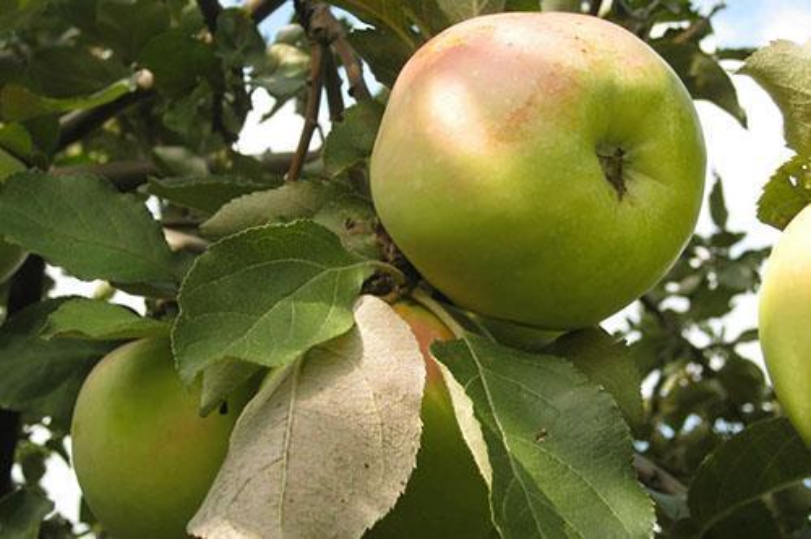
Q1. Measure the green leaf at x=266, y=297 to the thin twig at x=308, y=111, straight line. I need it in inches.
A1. 4.8 inches

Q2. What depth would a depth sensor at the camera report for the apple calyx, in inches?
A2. 18.2 inches

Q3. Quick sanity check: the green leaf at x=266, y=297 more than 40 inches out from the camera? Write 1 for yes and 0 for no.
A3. 0

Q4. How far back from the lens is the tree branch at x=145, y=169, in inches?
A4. 26.9 inches

